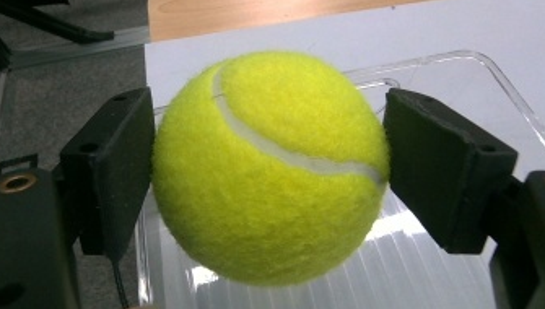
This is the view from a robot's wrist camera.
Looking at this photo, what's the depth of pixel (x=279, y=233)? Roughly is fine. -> 0.07 m
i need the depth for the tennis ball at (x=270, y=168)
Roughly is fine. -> 0.07 m
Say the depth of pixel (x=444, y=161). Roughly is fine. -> 0.08 m
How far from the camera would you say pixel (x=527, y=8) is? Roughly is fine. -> 0.29 m
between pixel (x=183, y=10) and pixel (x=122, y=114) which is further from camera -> pixel (x=183, y=10)
